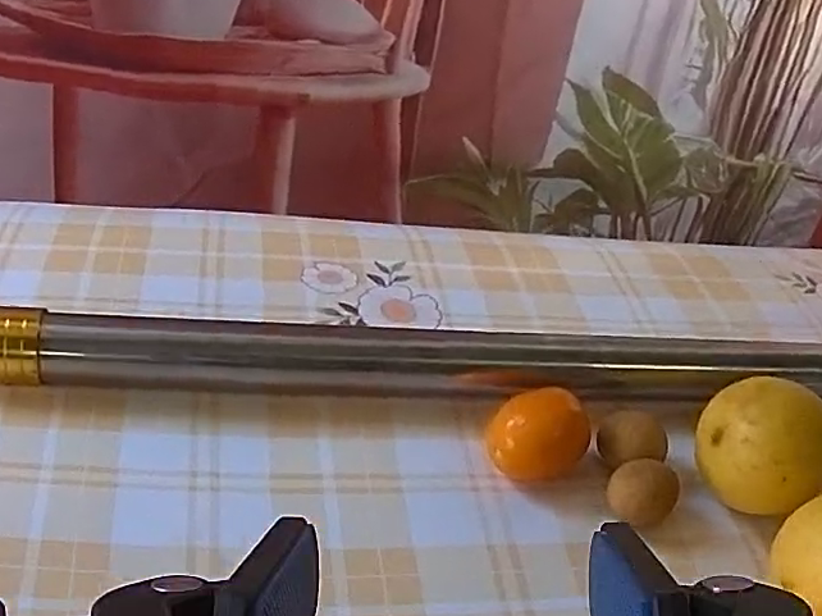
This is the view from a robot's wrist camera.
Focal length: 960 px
[INFO] measured depth of the small orange seen at (540, 433): 35.5 centimeters
[INFO] width across the small orange seen at (540, 433): 4.2 centimeters
